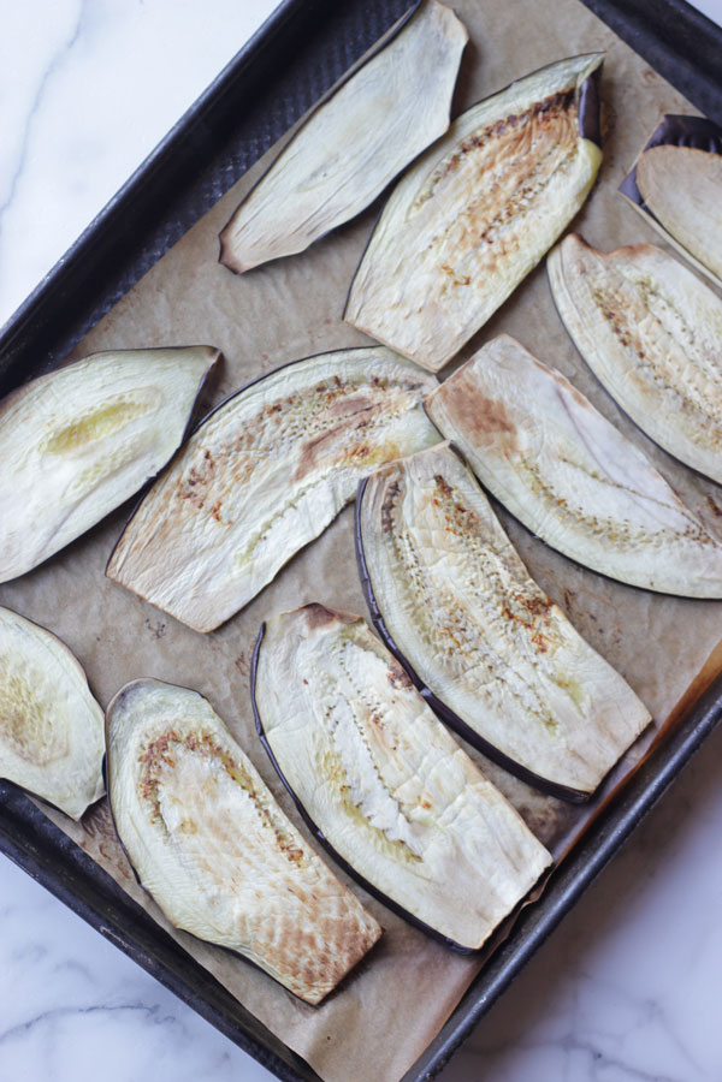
[INFO] width across the eggplant slice at (486,629): 64 millimetres.
[INFO] the eggplant slice at (486,629) depth: 526 millimetres.
[INFO] the eggplant slice at (486,629) len: 155 millimetres.
